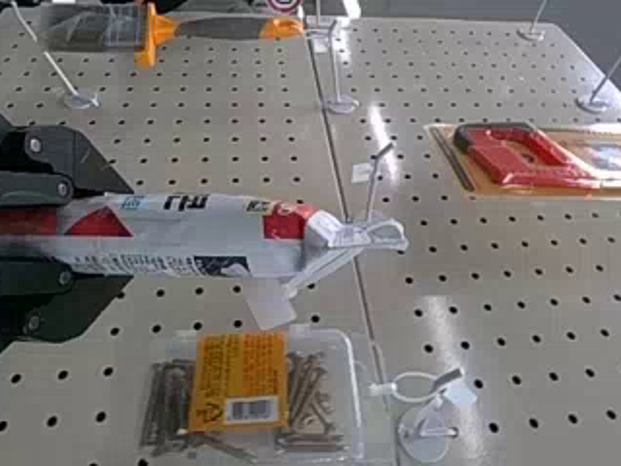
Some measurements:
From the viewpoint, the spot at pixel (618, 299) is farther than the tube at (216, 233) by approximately 25 centimeters.
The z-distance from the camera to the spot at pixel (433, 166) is 43 centimeters.
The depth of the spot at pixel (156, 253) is 11 centimeters.
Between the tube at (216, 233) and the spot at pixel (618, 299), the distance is 38 centimeters.
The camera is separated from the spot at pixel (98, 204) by 12 centimeters.
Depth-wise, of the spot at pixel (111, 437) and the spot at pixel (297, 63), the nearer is the spot at pixel (111, 437).
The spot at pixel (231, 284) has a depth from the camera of 33 centimeters.
